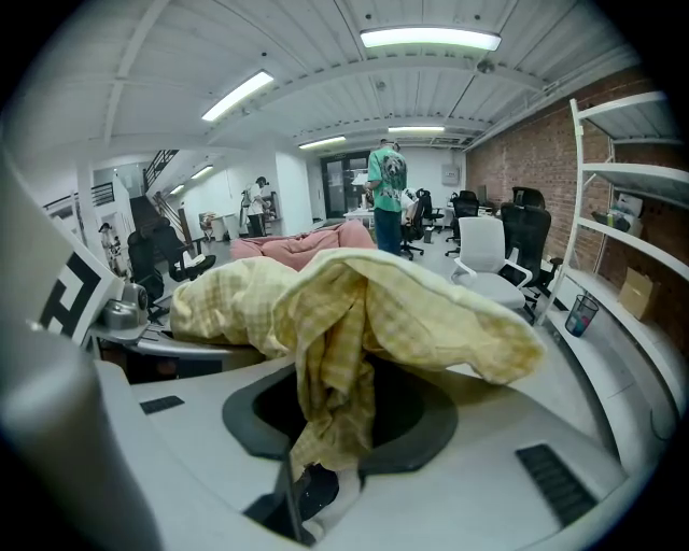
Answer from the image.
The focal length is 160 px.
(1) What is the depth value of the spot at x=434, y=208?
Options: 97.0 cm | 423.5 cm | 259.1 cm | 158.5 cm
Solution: 423.5 cm
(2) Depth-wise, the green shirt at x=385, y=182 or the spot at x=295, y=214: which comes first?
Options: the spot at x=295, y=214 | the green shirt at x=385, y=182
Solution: the green shirt at x=385, y=182
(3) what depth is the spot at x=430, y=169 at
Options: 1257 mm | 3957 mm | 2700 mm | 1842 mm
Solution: 3957 mm
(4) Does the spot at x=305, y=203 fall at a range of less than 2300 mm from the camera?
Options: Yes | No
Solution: No
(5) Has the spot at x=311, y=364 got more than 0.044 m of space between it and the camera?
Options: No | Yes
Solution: Yes
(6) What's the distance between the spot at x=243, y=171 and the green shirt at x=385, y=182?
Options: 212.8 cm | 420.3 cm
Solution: 420.3 cm
